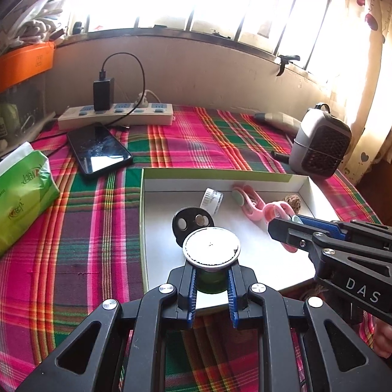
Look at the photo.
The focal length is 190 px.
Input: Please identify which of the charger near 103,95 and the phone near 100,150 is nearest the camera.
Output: phone
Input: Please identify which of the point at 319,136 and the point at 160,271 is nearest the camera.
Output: point at 160,271
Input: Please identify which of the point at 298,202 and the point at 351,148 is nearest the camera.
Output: point at 298,202
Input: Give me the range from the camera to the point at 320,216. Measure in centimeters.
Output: 22.3
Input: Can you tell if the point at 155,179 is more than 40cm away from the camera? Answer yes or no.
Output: No
